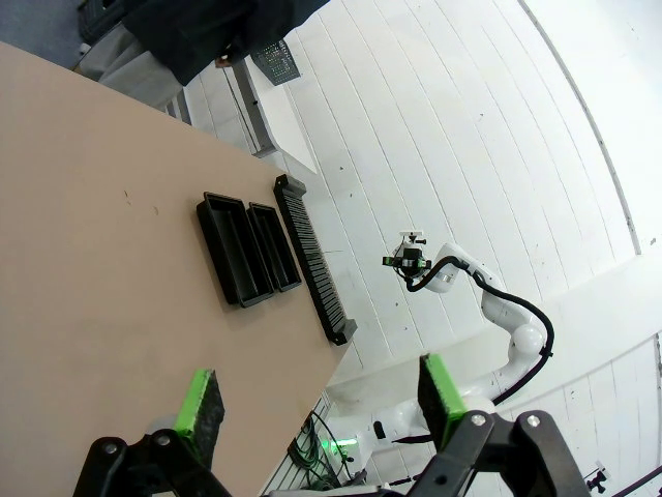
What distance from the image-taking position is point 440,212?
2053mm

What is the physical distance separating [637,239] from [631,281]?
26.2 centimetres

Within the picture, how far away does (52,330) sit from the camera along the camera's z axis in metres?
0.249

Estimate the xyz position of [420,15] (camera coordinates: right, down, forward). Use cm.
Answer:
(59.0, -154.2, 203.3)

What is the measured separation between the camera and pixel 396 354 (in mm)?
2111

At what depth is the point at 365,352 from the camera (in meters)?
2.154

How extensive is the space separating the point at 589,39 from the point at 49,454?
9.613ft

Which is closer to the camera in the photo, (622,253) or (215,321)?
(215,321)

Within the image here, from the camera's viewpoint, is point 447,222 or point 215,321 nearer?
point 215,321

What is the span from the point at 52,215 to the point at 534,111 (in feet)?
7.764

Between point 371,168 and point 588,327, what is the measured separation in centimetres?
160.0

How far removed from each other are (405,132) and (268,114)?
1075 mm

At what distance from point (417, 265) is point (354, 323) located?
0.258m

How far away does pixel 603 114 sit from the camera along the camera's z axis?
176.3 cm

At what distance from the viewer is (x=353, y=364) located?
2173 mm

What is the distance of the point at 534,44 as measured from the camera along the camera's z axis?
1.855 meters

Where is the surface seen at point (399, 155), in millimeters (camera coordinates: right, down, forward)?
(410, -567, 2103)

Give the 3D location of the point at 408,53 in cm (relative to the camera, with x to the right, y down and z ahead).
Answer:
(49.1, -124.7, 207.4)

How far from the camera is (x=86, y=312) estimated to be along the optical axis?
0.969 feet

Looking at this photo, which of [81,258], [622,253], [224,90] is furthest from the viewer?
[224,90]

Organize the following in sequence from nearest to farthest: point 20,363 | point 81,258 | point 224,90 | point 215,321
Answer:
point 20,363 < point 81,258 < point 215,321 < point 224,90

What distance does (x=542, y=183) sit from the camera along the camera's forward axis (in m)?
1.920

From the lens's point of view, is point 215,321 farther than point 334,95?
No
